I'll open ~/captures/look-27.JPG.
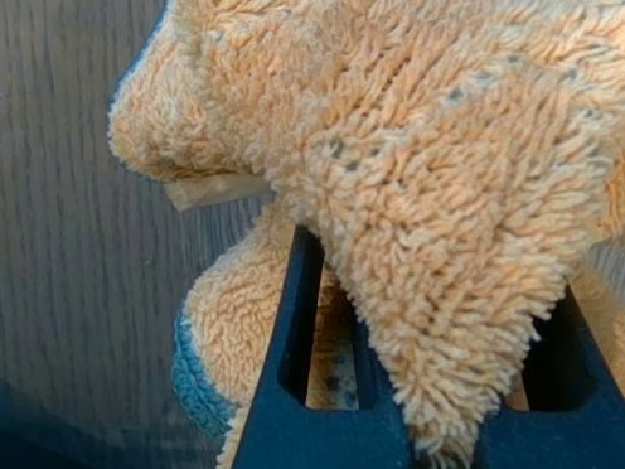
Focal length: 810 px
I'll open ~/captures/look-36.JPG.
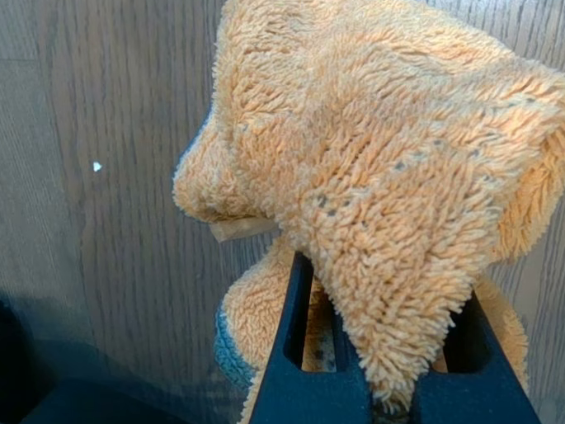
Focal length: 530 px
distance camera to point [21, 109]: 43.1 centimetres
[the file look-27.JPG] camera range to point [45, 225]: 46.2 centimetres
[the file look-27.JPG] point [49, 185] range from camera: 45.1 centimetres
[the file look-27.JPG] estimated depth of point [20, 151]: 44.2 centimetres
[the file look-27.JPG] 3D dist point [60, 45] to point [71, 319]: 16.4 centimetres
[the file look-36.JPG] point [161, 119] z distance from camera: 41.9 centimetres
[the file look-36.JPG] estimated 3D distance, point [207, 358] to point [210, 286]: 7.9 centimetres
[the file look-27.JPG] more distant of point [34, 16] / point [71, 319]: Point [71, 319]
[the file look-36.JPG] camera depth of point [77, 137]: 43.3 centimetres
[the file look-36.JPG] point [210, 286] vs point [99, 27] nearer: Point [99, 27]
